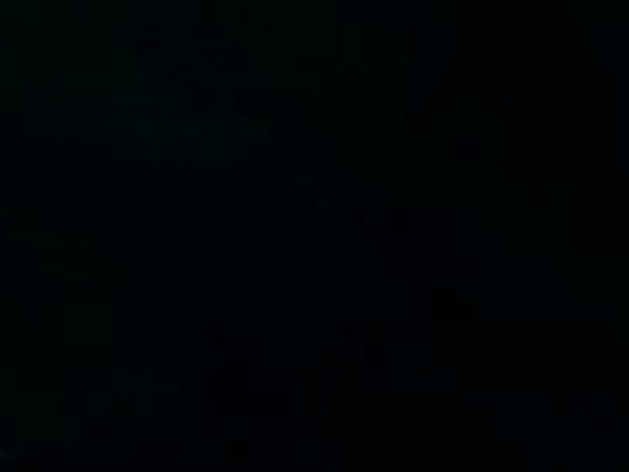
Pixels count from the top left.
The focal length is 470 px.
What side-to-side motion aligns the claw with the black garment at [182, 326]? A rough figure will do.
left 1 inch
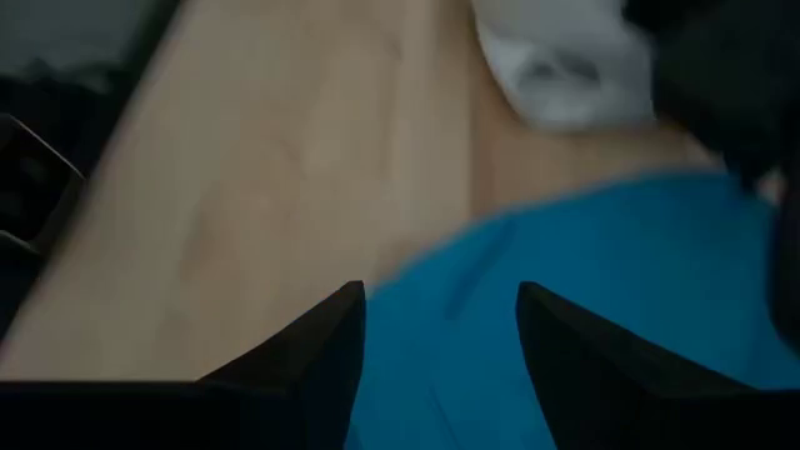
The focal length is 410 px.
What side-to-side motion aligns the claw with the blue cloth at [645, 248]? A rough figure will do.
right 5 inches
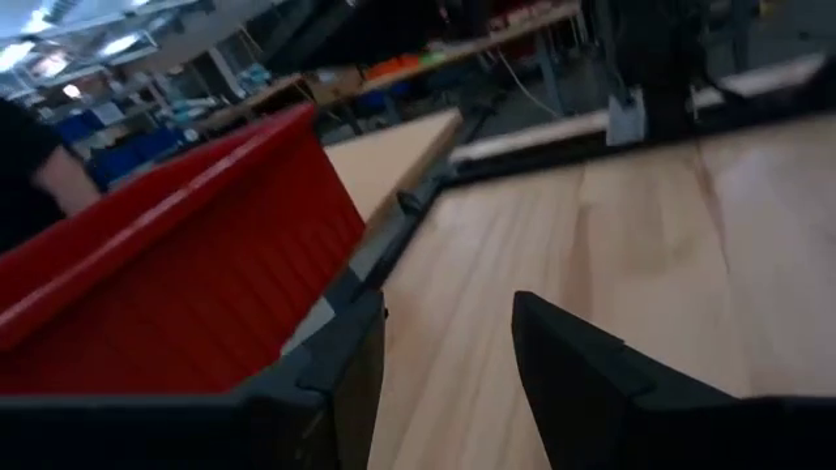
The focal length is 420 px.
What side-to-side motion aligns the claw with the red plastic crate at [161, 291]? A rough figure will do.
left 9 inches
